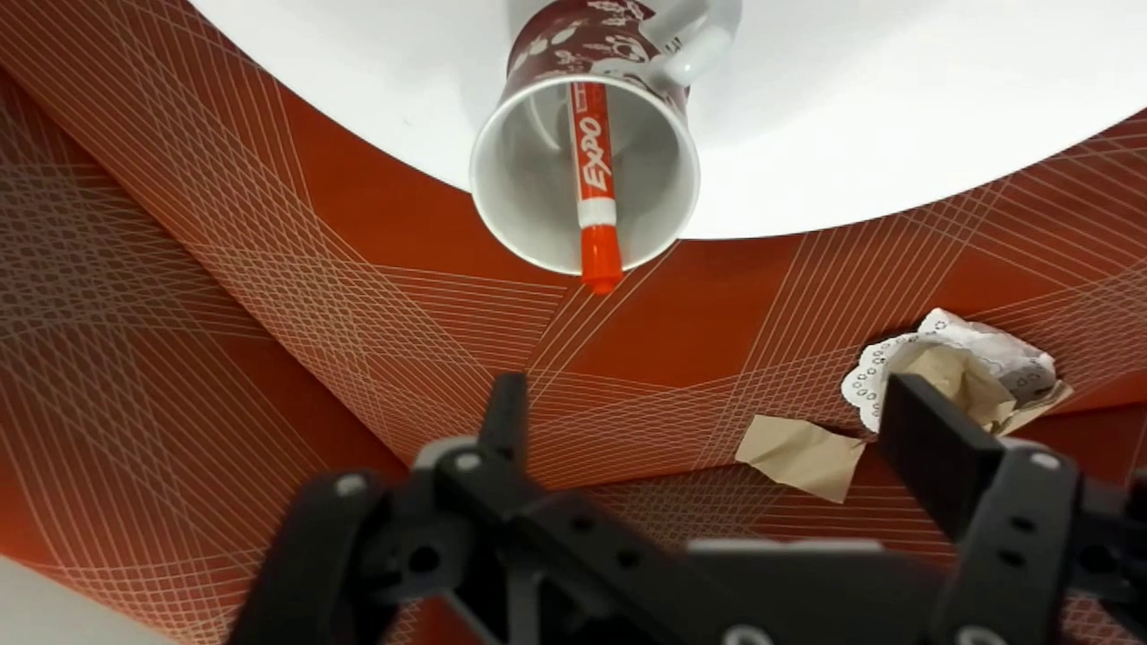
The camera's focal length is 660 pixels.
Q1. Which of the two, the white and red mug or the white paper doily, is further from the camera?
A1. the white paper doily

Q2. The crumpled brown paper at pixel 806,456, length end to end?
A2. roughly 16.2 cm

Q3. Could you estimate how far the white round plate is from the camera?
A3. roughly 33.6 cm

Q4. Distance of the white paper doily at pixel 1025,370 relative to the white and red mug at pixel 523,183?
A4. roughly 77.4 cm

